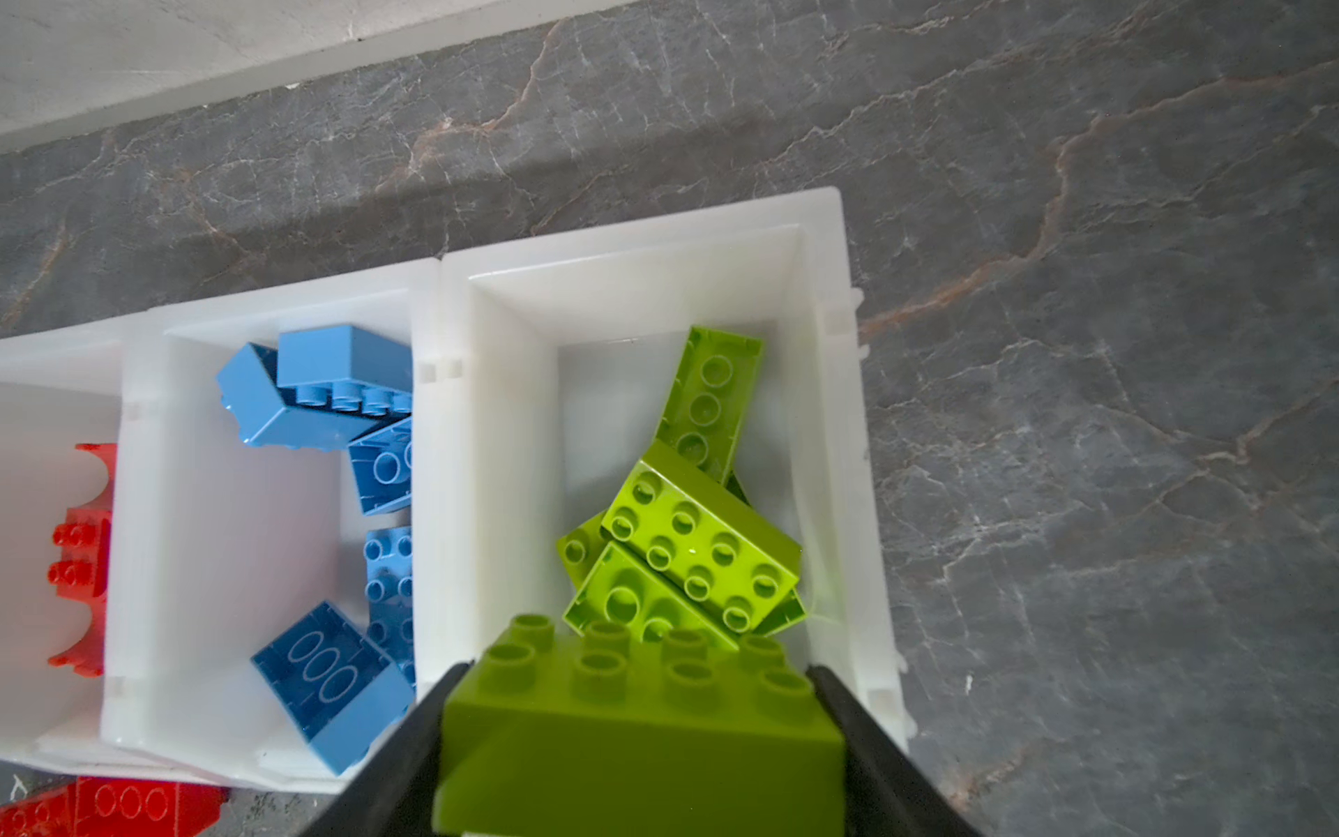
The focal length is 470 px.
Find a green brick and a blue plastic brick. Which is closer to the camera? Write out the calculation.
Green brick: pixel (630, 727), depth ~ 6.8 cm
Blue plastic brick: pixel (341, 687), depth ~ 17.1 cm
Depths: 6.8 < 17.1
Closer: green brick
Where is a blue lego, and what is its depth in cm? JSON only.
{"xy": [262, 405], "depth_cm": 17.3}
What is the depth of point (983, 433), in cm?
18.4
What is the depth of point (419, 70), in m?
0.258
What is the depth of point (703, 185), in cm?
21.7
